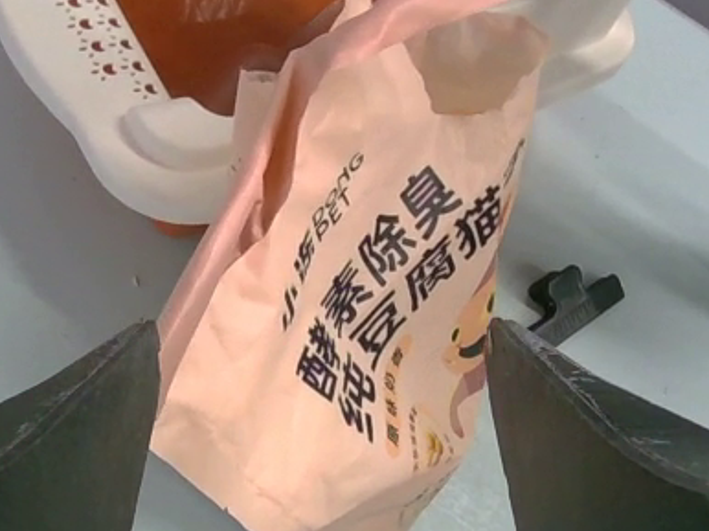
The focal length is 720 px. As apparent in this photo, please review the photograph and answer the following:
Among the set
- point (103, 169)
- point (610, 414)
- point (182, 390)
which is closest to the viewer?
point (610, 414)

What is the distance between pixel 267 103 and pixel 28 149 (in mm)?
310

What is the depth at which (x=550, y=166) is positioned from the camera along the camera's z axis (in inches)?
22.72

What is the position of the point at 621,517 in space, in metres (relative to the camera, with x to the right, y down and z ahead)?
(0.032, 0.030, 0.087)

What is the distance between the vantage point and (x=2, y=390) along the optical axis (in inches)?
15.17

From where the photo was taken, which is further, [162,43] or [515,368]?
[162,43]

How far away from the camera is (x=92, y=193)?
449 millimetres

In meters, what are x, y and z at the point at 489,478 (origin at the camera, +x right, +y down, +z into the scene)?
(0.083, 0.132, 0.450)

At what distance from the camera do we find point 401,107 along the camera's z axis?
25.7 centimetres

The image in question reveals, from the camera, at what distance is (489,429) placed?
0.464 m

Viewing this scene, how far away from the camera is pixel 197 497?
1.289 ft

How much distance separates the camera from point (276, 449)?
8.87 inches

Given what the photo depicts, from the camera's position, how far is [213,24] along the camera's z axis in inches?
20.82

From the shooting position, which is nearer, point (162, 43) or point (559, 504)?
point (559, 504)

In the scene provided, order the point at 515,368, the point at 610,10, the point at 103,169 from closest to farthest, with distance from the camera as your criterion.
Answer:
the point at 515,368
the point at 103,169
the point at 610,10

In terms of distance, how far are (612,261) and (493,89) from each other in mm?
311

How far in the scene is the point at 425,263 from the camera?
0.942 feet

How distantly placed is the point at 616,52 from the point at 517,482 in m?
0.432

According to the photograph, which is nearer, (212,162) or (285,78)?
(285,78)

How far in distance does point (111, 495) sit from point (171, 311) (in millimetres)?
63

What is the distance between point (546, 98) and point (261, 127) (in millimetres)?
322

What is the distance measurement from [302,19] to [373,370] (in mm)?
363

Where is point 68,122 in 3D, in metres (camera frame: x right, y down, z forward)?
(-0.141, -0.071, 0.347)
